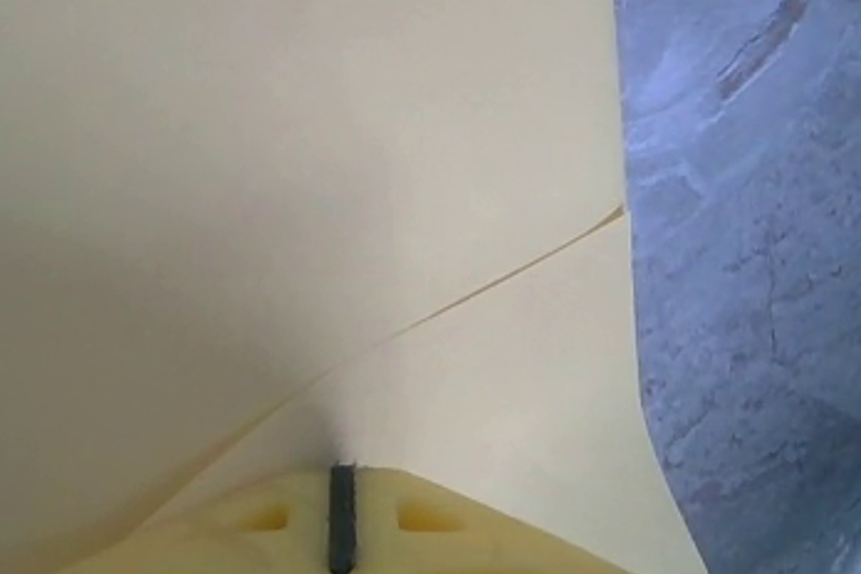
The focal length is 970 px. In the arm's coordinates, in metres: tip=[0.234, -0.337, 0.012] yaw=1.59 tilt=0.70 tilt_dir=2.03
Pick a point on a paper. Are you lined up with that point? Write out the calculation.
Paper: pixel (68, 18)
Where the gripper would land if lowered straight down: (323, 517)
Offset right in the image ≈ -0.024 m
Offset up in the image ≈ 0.049 m
Image right, in the arm's axes = (cos(yaw), sin(yaw)) = (cos(1.59), sin(1.59)) = (-0.019, 1.000)
Image up, in the arm's axes = (-sin(yaw), cos(yaw)) = (-1.000, -0.019)
Move = offset right × image right + offset up × image up = -0.024 × (-0.019, 1.000) + 0.049 × (-1.000, -0.019) = (-0.049, -0.025) m
New position = tip + move = (0.234, -0.337) + (-0.049, -0.025) = (0.185, -0.362) m
Distance to move = √((-0.049)² + (-0.025)²) = 0.055 m
Lined up (within 0.02 m)? 0.055 ≥ 0.02, so no
